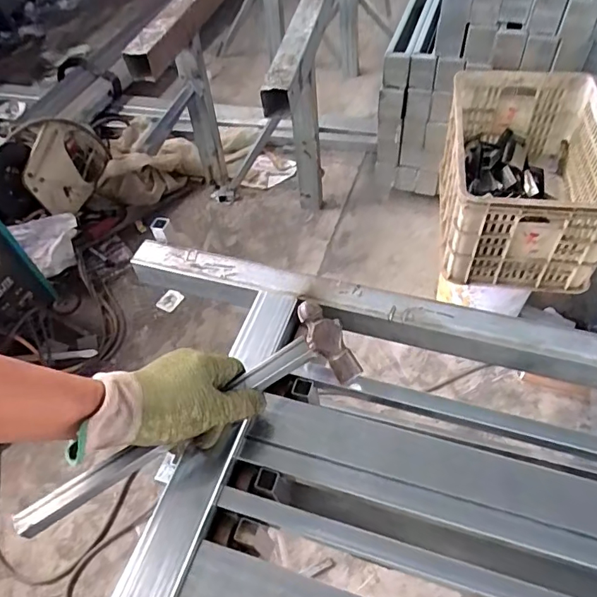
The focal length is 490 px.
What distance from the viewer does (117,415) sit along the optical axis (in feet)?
1.363

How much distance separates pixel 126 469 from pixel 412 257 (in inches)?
59.91

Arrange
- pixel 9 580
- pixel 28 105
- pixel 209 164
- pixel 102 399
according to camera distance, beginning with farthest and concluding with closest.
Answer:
pixel 28 105, pixel 209 164, pixel 9 580, pixel 102 399

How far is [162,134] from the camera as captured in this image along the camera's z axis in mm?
2154

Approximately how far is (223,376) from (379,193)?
1689mm

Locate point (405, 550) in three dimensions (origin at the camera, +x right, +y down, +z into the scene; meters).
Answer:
(0.099, 0.233, 0.440)

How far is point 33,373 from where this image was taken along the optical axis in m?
0.394

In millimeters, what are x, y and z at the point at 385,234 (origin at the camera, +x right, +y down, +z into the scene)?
(334, -247, 1899)

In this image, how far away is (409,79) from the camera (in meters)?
1.633

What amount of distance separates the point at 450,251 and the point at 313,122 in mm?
829

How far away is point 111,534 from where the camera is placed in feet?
4.060

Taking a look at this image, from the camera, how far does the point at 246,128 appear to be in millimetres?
2253

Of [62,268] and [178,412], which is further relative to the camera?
[62,268]

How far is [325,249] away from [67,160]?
3.444 feet

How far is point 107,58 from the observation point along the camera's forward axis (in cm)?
241.5

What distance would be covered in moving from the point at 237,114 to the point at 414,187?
985mm

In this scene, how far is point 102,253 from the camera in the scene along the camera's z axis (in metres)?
1.876

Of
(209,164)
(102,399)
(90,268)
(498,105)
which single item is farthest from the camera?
(209,164)

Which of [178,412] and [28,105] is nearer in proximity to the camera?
[178,412]

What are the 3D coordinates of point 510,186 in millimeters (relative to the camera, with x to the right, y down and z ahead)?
(607, -322, 1411)

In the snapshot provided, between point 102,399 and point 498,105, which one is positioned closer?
point 102,399

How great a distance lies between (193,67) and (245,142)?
53.3cm

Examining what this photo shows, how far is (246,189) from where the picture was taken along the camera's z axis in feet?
6.976
